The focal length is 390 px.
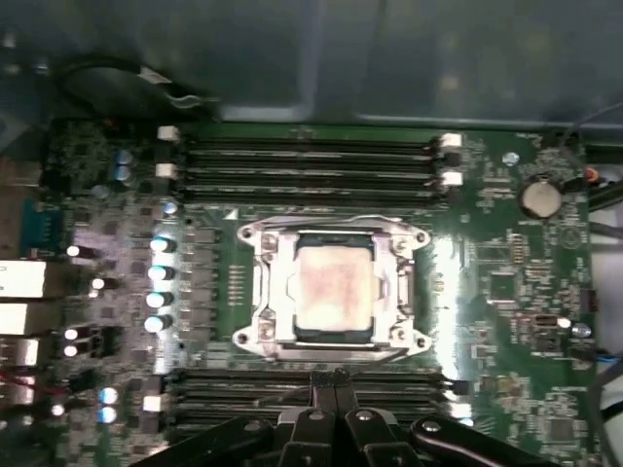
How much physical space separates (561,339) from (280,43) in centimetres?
20.5

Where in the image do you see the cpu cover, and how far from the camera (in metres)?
(264,288), 0.202 metres

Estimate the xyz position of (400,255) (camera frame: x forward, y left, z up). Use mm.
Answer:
(204, -48, -9)

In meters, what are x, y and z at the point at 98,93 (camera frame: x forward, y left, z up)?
(0.185, 0.102, 0.070)

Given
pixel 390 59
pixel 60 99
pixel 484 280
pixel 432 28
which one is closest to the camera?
pixel 432 28

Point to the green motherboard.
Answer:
(506,282)

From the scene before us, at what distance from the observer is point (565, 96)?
0.604ft

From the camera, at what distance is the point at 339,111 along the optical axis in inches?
8.07

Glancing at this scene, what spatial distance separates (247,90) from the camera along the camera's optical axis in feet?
0.626

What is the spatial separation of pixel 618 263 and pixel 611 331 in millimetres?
40

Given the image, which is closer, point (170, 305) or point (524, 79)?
point (524, 79)

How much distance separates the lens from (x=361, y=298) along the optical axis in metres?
0.199

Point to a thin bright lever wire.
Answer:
(364, 217)

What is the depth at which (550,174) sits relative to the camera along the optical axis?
217 millimetres

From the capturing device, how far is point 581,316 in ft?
0.681

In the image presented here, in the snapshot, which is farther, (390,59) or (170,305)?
(170,305)

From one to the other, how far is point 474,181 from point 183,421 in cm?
20.1

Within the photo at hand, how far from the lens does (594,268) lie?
0.225 m

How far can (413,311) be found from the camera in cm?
20.2

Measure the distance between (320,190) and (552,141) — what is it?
13.5 centimetres
